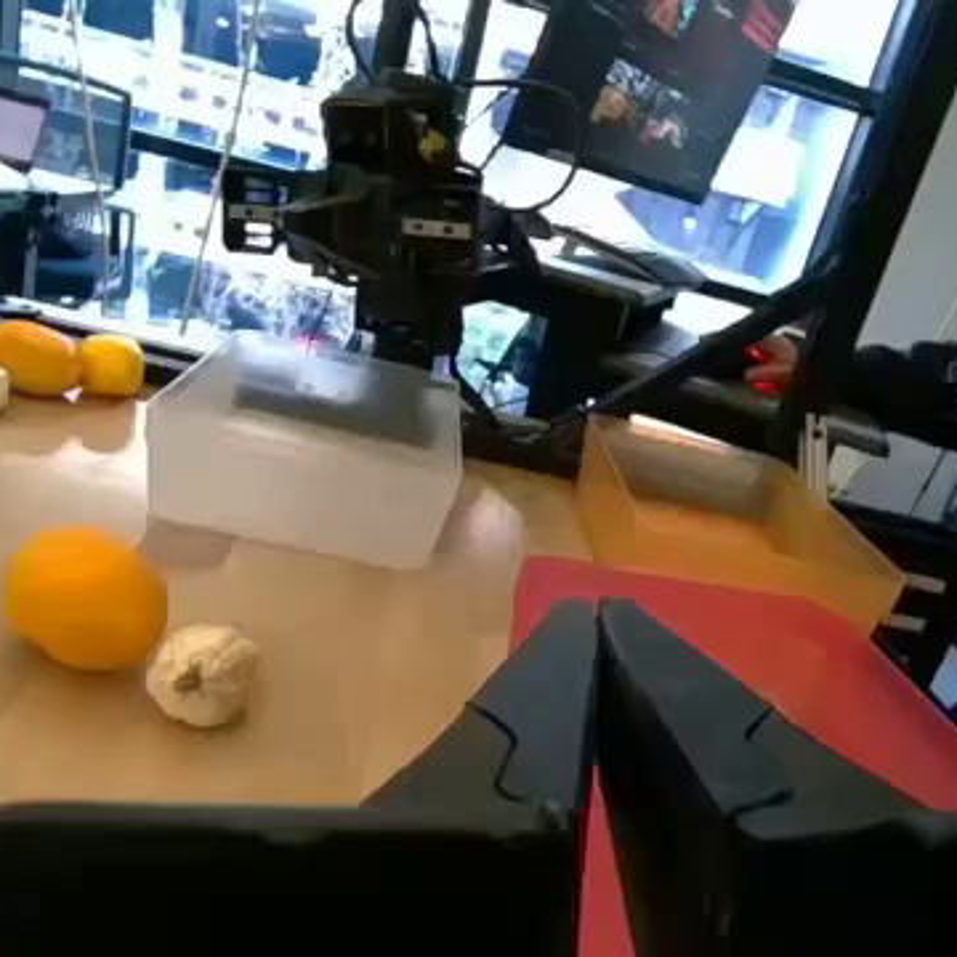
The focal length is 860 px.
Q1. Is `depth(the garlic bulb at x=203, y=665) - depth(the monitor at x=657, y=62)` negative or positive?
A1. Negative

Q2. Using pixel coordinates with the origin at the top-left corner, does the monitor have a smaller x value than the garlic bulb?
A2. No

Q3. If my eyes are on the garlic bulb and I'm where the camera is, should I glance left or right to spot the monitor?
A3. Right

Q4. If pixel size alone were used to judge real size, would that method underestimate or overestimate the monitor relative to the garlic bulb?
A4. Underestimate

